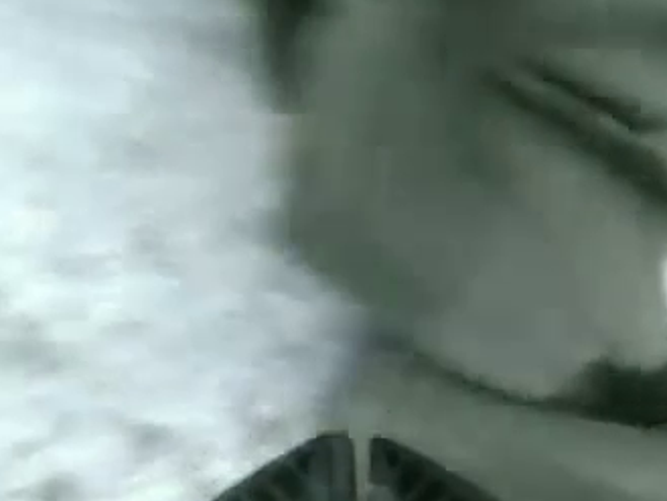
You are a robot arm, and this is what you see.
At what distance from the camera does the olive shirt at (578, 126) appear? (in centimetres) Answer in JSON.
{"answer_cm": 14.0}

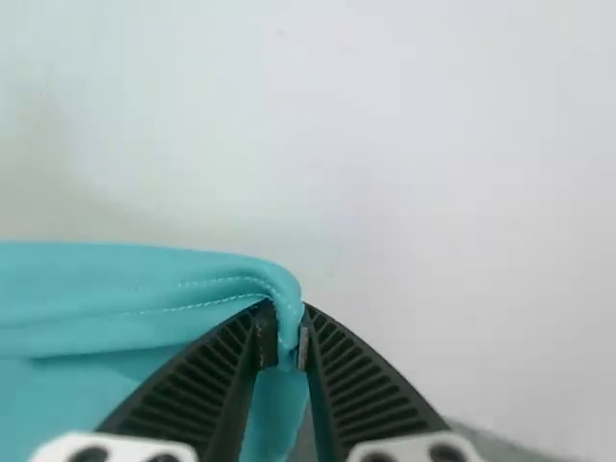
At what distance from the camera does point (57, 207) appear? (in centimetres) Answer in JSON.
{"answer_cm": 39.4}

